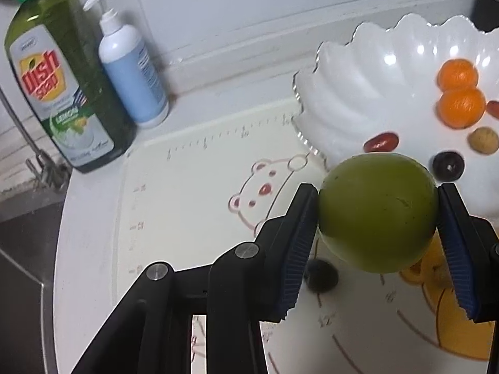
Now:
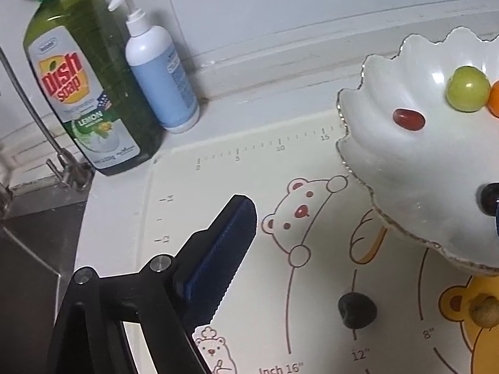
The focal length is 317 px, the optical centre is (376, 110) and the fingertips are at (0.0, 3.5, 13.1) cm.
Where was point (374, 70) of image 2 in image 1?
[329, 55]
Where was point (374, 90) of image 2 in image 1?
[329, 73]
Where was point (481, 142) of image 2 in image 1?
[433, 116]
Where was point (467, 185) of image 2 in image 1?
[420, 155]
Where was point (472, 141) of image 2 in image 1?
[424, 114]
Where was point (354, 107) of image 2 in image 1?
[309, 87]
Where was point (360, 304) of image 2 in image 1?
[322, 268]
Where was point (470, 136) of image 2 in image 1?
[423, 110]
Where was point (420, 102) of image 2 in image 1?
[373, 82]
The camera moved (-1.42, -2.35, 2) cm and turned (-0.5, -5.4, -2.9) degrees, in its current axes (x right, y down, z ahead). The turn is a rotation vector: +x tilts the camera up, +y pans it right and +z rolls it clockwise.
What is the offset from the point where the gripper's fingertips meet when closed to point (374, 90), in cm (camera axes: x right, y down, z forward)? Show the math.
In image 1: (329, 73)
Lens distortion: small
With the camera's turn undone = (329, 73) rotated by (0.5, 5.4, 2.9) degrees = (361, 69)
Shift in y = 69 − 90 = -21 px
Pixels from centre = 69 − 110 = -41 px
Depth = (focal length × move down − pixels from centre × move ahead) / shift = (317 × (-2.35) − (-41) × 2) / (-21) = (-744.95 − (-82)) / (-21) = -662.95 / (-21) = 31.6 cm
Right of the camera = (x − centre x) × depth / focal length = (374 − 376) × 31.6 / 317 = -0.2 cm
Down from the camera = (y − centre y) × depth / focal length = (90 − 110) × 31.6 / 317 = -2.0 cm
Offset = (right, down, depth) − fingertips = (-0.2, -2.0, 31.6) − (0.0, 3.5, 13.1) = (-0.2, -5.5, 18.5) cm
If I closed now, would that point be between the fingertips? no
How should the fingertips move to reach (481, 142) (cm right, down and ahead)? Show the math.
In image 1: (433, 116)
Lens distortion: small
With the camera's turn undone = (433, 116) rotated by (0.5, 5.4, 2.9) degrees = (464, 117)
Shift in y = 117 − 142 = -25 px
Pixels from centre = 117 − 110 = 7 px
Depth = (focal length × move down − pixels from centre × move ahead) / shift = (317 × (-2.35) − 7 × 2) / (-25) = (-744.95 − 14) / (-25) = -758.95 / (-25) = 30.4 cm
Right of the camera ≈ 10.6 cm
Down from the camera ≈ 3.2 cm
Offset = (right, down, depth) − fingertips = (10.6, 3.2, 30.4) − (0.0, 3.5, 13.1) = (10.6, -0.3, 17.3) cm
If I closed now, would that point be between the fingertips? no
